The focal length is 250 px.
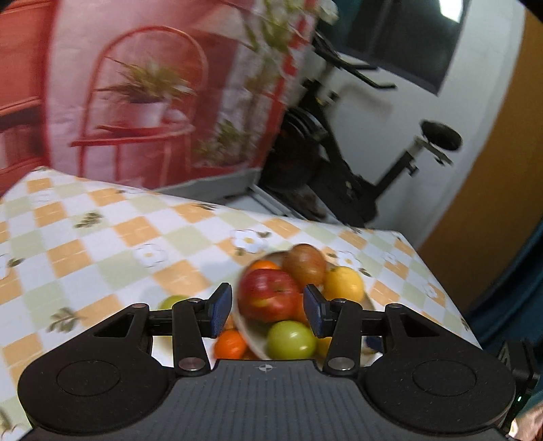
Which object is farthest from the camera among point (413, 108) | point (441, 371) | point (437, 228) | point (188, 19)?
point (413, 108)

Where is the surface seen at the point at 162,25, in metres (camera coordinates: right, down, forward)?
(-0.276, -0.535, 0.465)

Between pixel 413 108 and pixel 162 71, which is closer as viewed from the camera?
pixel 162 71

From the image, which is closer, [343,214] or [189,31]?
[189,31]

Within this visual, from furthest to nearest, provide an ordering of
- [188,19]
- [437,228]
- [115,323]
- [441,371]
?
[437,228], [188,19], [115,323], [441,371]

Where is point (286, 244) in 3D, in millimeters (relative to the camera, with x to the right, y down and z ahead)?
(30, 23, 395)

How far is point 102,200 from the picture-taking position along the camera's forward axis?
0.333 m

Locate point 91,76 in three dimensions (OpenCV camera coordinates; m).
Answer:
(-0.427, -0.372, 0.423)

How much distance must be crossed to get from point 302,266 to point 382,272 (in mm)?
211

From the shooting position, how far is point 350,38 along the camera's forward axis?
1.165 metres

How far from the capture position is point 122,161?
0.660 metres

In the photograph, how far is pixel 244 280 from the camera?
0.248m

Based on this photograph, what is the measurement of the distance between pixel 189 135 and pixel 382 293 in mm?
760

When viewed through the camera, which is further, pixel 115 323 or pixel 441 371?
pixel 115 323

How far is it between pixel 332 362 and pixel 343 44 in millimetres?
1692

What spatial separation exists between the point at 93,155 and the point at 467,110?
1.532 m

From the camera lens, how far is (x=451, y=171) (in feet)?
3.270

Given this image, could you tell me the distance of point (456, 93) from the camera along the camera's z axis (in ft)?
2.789

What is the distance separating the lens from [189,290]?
10.61 inches

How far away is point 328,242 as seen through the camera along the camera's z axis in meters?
0.434

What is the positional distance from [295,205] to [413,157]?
688mm

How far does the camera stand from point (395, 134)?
1116 millimetres

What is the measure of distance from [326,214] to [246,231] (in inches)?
43.49
